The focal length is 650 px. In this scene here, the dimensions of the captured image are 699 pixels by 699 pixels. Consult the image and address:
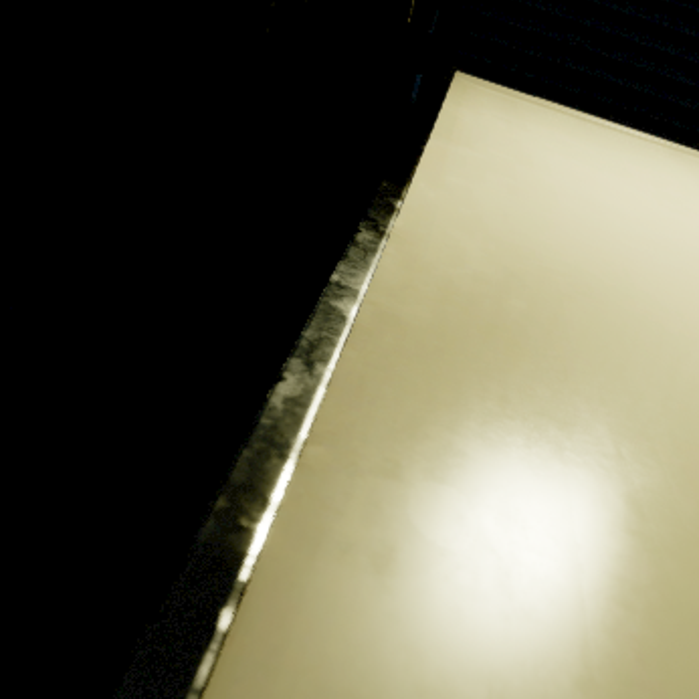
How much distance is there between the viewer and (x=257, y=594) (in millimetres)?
565

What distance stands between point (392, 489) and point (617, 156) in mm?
2225

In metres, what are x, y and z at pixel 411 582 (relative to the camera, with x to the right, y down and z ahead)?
(0.06, 0.22, 0.60)

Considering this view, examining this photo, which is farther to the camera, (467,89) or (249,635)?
(467,89)

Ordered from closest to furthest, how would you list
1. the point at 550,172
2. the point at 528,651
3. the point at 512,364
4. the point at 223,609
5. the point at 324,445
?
the point at 223,609 → the point at 528,651 → the point at 324,445 → the point at 512,364 → the point at 550,172

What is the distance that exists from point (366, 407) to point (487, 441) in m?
0.16

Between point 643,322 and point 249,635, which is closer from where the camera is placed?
point 249,635

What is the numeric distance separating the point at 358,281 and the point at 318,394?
0.31m

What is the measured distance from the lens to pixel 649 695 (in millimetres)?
549

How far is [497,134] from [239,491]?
195cm

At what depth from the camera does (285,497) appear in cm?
66

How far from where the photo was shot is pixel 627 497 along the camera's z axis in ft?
2.50

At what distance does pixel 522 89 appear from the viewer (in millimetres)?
3308

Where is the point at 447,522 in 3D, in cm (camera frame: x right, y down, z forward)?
(11, 18, 67)

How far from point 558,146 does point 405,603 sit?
6.99 feet

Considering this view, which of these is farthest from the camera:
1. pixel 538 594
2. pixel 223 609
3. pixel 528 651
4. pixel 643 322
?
pixel 643 322

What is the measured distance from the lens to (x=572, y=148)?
2355mm

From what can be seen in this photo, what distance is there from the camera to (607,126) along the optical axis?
296 cm

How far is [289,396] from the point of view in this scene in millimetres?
752

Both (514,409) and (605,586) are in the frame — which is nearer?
(605,586)

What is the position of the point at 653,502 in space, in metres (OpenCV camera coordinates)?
(0.38, 0.19, 0.77)

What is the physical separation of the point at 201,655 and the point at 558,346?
29.6 inches

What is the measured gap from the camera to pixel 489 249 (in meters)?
1.32
